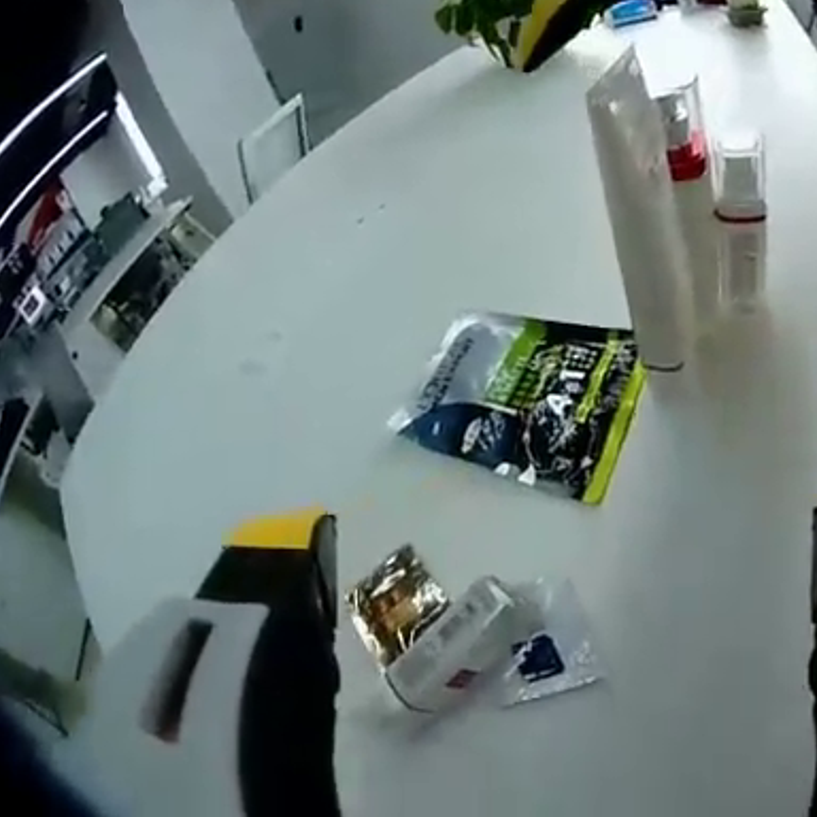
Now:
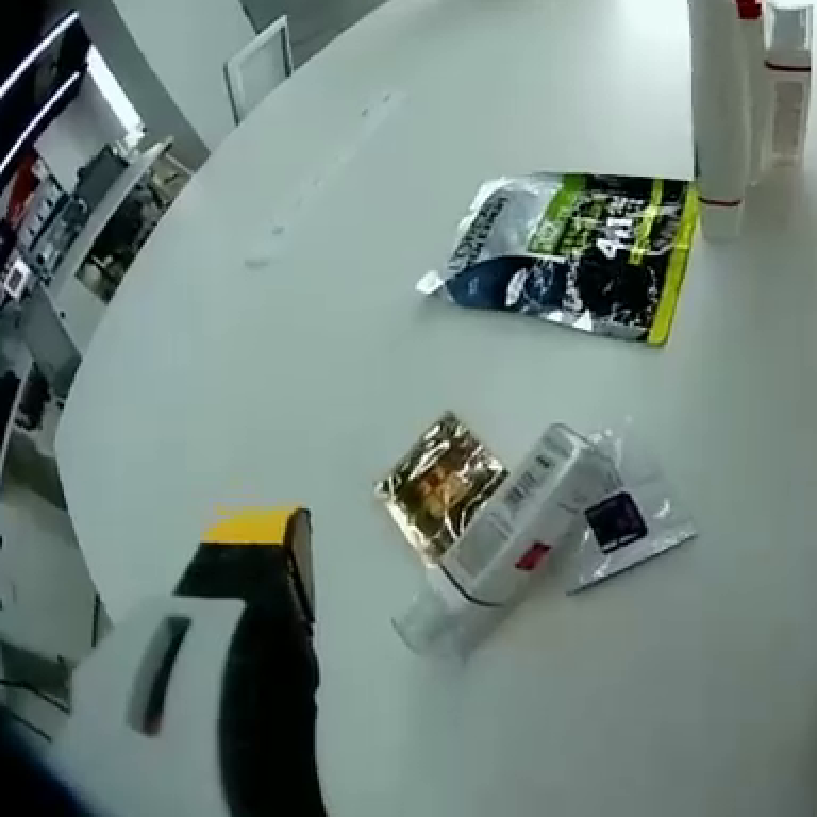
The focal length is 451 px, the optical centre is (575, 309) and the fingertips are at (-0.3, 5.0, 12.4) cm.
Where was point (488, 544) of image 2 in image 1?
[423, 666]
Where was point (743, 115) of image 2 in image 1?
[680, 285]
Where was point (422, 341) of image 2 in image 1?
[388, 476]
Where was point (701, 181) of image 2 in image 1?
[640, 348]
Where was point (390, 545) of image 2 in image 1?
[353, 647]
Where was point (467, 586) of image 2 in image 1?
[405, 694]
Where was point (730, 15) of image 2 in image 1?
[659, 183]
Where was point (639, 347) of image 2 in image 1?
[575, 505]
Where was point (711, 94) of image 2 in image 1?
[639, 270]
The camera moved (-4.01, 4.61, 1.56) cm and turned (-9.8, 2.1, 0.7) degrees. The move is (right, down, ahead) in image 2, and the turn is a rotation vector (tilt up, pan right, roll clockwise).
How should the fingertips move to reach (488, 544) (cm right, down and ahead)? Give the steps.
In image 1: (423, 666)
Lens distortion: too large to triangulate
Depth ≈ 16.0 cm
Right of the camera ≈ -3.5 cm
Down from the camera ≈ 9.4 cm
From the fingertips = (right, down, depth) - fingertips = (-3.5, 9.4, 16.0) - (-0.3, 5.0, 12.4) = (-3.2, 4.4, 3.6) cm
Between the fingers? no
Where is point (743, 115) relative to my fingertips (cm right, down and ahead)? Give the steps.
In image 1: (680, 285)
Lens distortion: too large to triangulate
Depth ≈ 18.1 cm
Right of the camera ≈ 7.6 cm
Down from the camera ≈ -8.8 cm
From the fingertips = (right, down, depth) - fingertips = (7.6, -8.8, 18.1) - (-0.3, 5.0, 12.4) = (7.9, -13.8, 5.7) cm
Between the fingers? no
